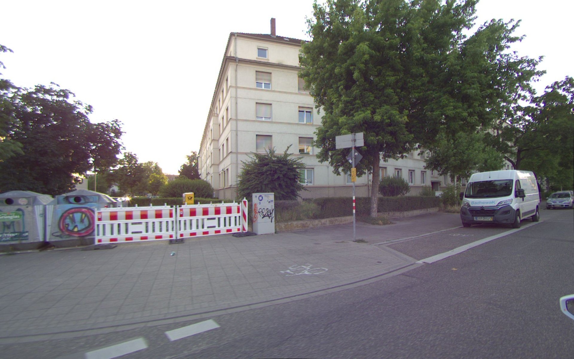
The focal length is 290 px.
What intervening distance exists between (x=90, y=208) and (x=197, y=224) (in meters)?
4.71

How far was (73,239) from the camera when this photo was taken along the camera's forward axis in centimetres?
830

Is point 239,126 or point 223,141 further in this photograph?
point 223,141

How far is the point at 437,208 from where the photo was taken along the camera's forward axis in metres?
21.5

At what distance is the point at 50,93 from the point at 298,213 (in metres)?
15.4

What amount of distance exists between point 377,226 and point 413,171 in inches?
987

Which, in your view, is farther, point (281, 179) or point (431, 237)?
point (281, 179)

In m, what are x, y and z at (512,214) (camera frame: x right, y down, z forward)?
(9.01, 1.26, 11.89)

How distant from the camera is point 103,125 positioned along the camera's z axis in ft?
60.3

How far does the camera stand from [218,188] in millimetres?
36661

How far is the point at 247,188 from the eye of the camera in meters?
16.4

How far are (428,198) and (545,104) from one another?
1712 cm

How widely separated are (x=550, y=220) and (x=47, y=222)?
19.2m

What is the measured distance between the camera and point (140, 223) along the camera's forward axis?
550 inches

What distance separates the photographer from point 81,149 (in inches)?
654

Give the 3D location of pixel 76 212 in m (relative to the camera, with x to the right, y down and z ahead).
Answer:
(-6.01, 0.84, 8.33)

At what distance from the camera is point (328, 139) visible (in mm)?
14497

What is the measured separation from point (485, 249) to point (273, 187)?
1092 cm

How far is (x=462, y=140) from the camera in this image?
73.1ft

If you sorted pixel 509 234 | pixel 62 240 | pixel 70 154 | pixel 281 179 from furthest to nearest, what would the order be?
pixel 70 154 > pixel 281 179 > pixel 509 234 > pixel 62 240

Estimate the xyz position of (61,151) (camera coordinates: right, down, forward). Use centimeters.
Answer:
(-1265, -161, 1635)

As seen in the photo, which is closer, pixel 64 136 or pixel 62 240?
pixel 62 240

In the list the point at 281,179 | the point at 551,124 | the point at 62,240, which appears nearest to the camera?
the point at 62,240
